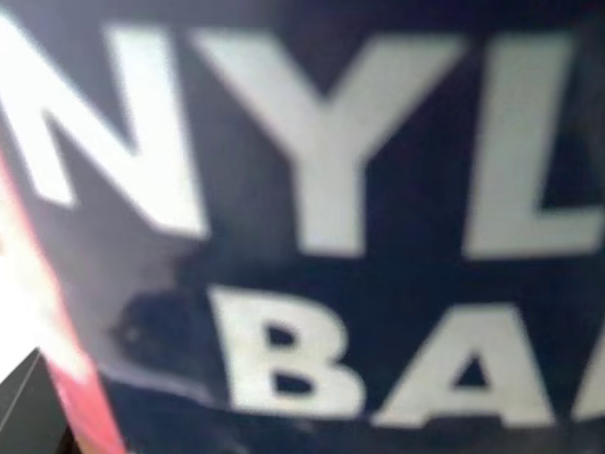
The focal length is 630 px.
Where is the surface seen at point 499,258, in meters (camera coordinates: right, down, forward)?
(0.013, 0.002, 0.040)

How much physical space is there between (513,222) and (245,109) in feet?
0.058

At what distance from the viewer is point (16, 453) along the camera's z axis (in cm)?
6.3

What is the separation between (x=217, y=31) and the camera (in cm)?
3.5

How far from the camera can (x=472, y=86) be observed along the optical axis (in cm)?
3.4

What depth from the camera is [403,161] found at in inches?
1.45

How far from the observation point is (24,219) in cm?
4.8

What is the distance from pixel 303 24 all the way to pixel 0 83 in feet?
0.069

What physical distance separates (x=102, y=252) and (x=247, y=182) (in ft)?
0.044

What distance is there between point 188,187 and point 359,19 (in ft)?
0.050

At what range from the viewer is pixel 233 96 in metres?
0.037

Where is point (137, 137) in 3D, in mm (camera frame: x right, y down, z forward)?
(-10, -6, 39)

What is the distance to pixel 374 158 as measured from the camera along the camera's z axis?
37mm

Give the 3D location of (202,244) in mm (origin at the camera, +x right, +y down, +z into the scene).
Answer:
(-7, 1, 43)

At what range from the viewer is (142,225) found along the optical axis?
0.043 metres

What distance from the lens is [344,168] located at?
0.123 feet
